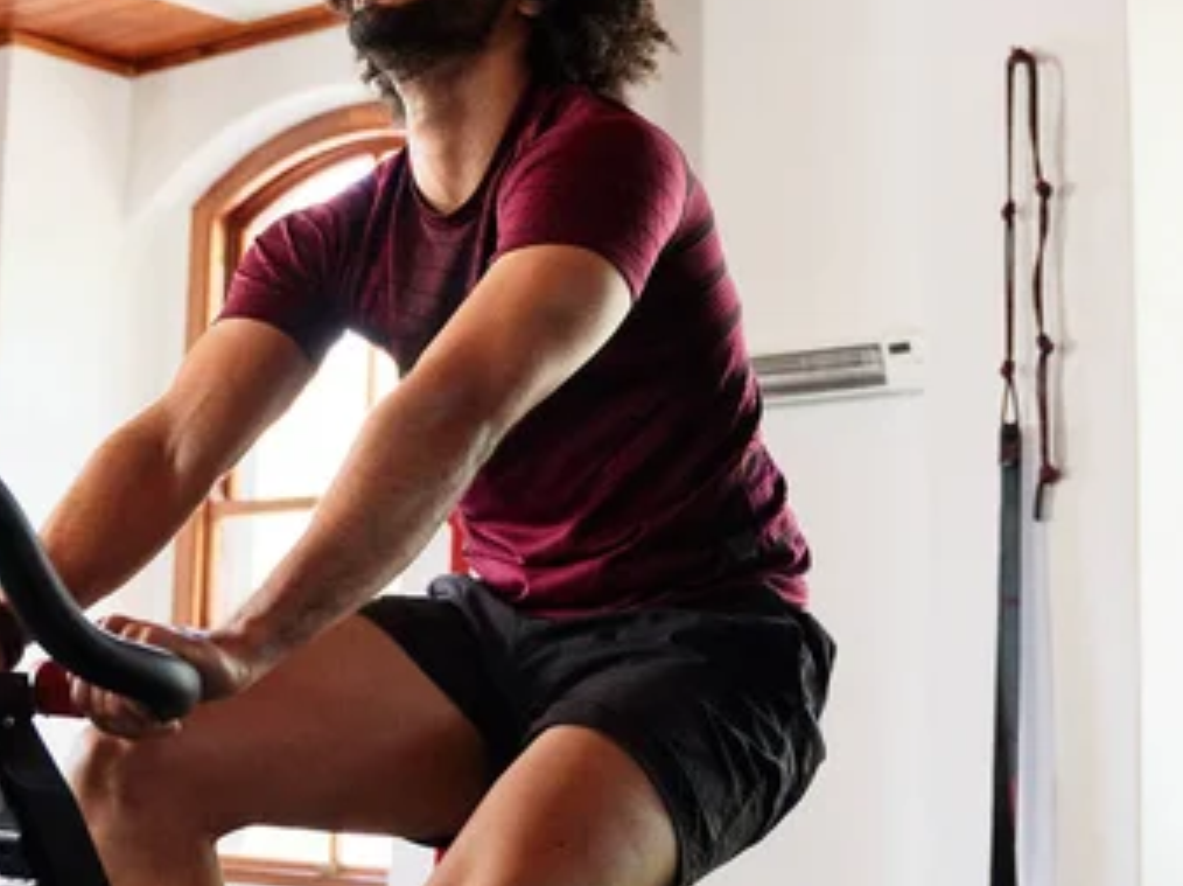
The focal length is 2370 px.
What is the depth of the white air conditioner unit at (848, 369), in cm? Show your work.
Edge pixels: (755, 373), (921, 363)
Actual size ≈ 30.1 cm
Size in the image = √((921 - 755)² + (373 - 363)²) = 166 px
Distance from the camera = focal length × actual size / size in the image = 2370 × 30.1 / 166 = 429.7 cm
